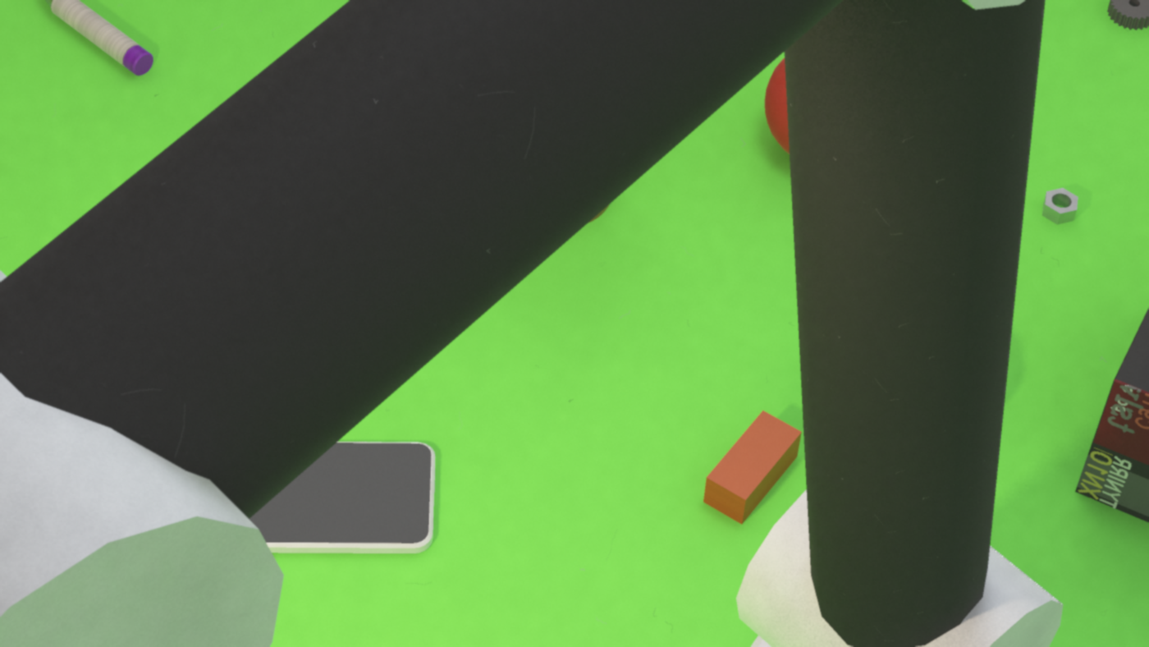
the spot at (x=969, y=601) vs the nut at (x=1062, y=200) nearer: the spot at (x=969, y=601)
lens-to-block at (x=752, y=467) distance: 118.1 cm
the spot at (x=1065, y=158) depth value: 137.4 cm
